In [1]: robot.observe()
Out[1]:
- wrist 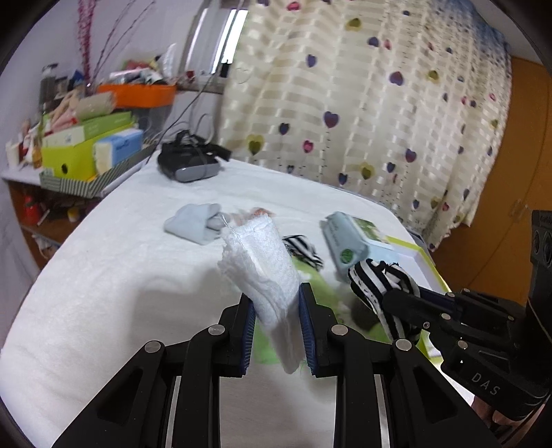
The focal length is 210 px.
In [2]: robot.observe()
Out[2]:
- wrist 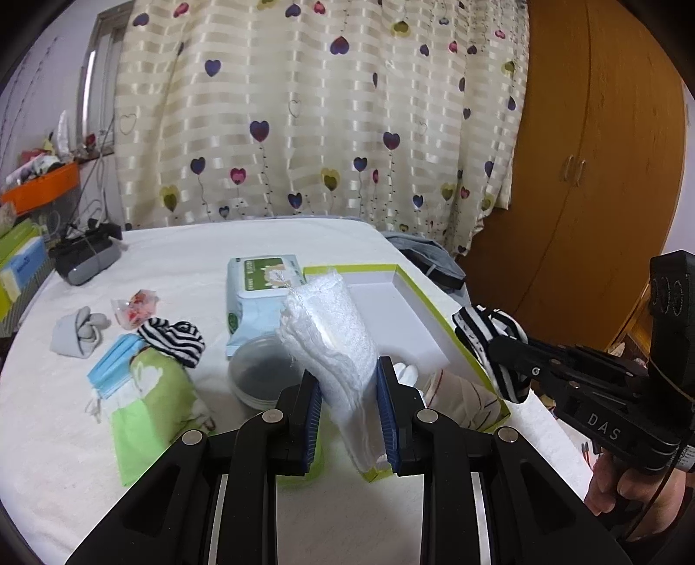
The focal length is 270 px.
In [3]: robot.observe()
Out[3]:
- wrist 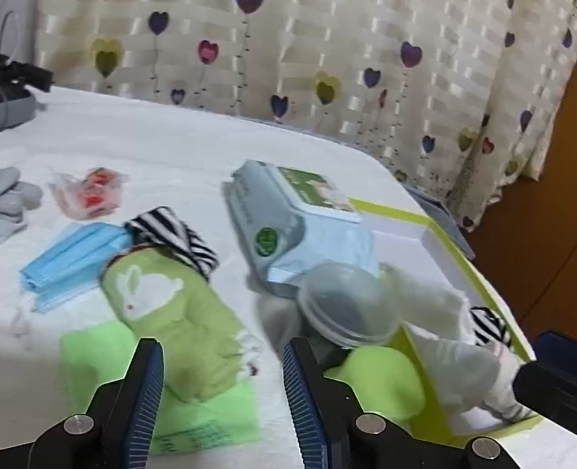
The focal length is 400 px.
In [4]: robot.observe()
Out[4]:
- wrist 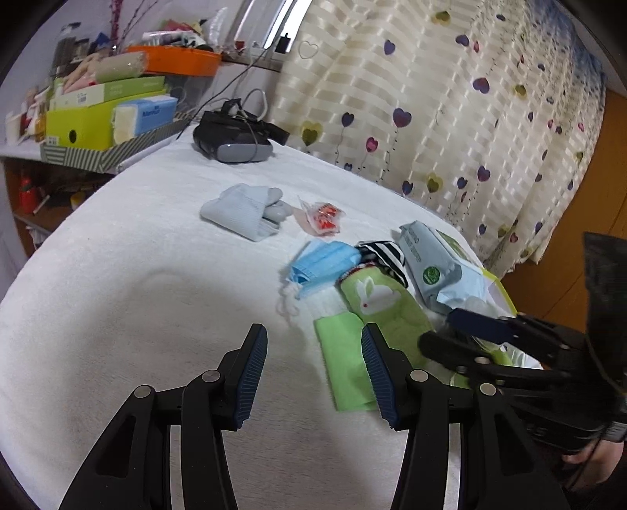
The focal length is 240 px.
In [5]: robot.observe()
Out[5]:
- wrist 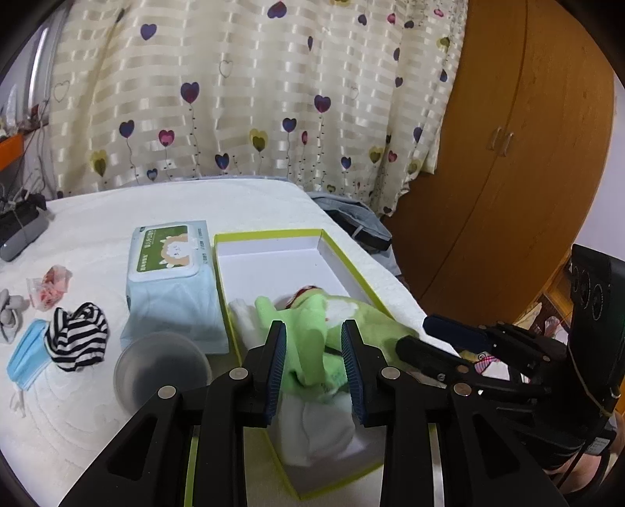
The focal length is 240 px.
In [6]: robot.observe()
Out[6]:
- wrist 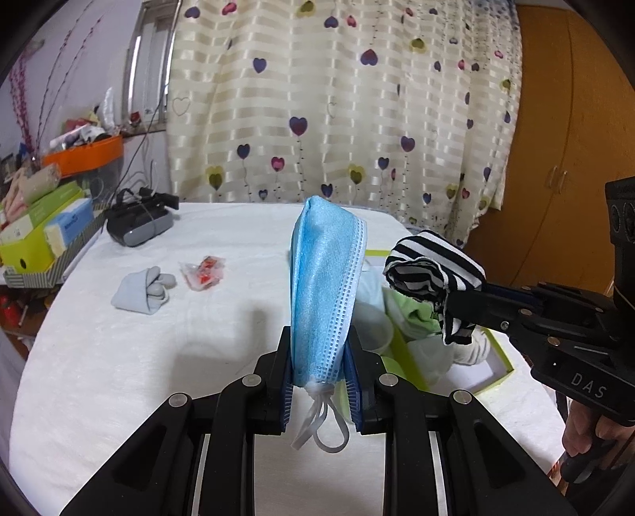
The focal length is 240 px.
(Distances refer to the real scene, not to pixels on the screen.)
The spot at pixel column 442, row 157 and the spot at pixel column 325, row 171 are 51.7 centimetres apart.
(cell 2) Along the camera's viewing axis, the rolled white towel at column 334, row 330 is 10.4 centimetres out.
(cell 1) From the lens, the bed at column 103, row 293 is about 17.9 centimetres away.
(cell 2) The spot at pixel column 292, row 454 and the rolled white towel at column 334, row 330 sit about 5.0 centimetres from each other.
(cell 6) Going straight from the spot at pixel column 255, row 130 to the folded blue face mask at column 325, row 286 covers 68.4 centimetres.
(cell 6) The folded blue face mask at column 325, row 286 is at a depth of 10.1 centimetres.
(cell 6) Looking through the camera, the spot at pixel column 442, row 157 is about 82.6 centimetres away.
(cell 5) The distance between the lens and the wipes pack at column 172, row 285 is 16.2 centimetres.
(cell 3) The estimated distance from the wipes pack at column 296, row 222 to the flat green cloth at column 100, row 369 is 17.3 centimetres.
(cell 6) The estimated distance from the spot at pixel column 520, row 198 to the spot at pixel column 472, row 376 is 94.3 centimetres.
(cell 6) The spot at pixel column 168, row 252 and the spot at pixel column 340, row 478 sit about 42.4 centimetres from each other.
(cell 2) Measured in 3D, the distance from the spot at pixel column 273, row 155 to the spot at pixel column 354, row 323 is 70.5 centimetres.
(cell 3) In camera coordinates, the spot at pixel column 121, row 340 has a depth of 22.0 centimetres.
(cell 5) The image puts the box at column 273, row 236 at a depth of 31.1 centimetres.
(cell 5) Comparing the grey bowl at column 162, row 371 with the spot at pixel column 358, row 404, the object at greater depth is the grey bowl at column 162, row 371.
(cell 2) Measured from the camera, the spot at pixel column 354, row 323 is 11.1 centimetres away.
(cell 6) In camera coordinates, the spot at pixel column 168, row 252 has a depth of 38.1 centimetres.
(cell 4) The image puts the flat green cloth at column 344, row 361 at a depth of 17.7 centimetres.
